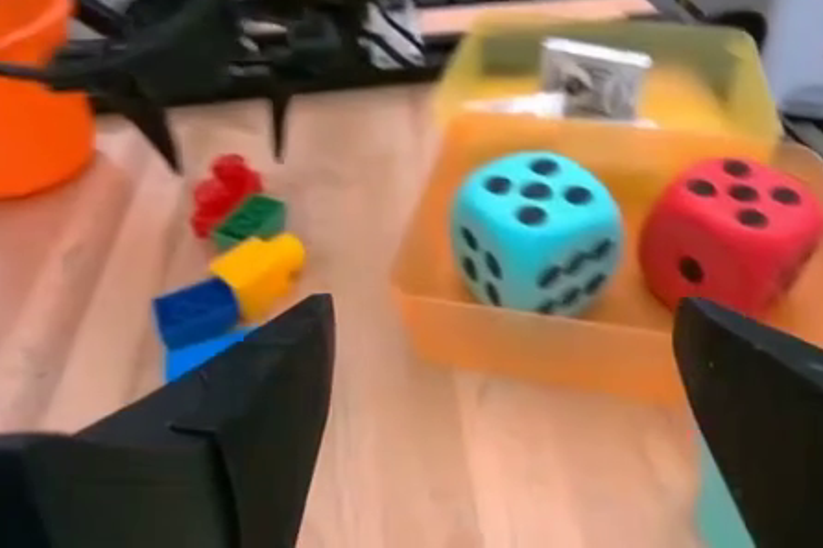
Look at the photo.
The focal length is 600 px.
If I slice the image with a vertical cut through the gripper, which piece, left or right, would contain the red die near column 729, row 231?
Right.
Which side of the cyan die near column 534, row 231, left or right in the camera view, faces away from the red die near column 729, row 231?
Left.
